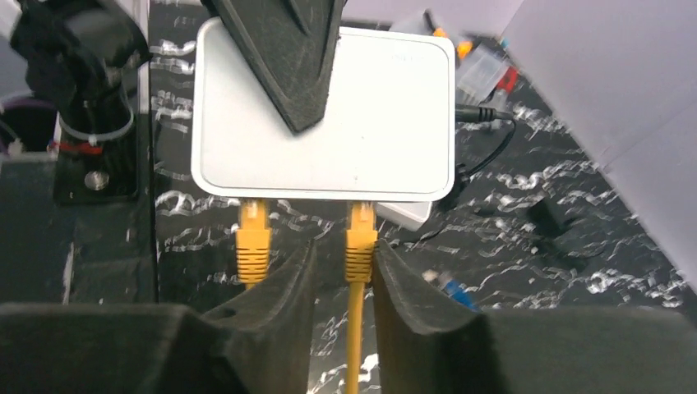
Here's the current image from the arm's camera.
The switch box near (329, 115) is located 2.0 in from the end effector's fingertips.
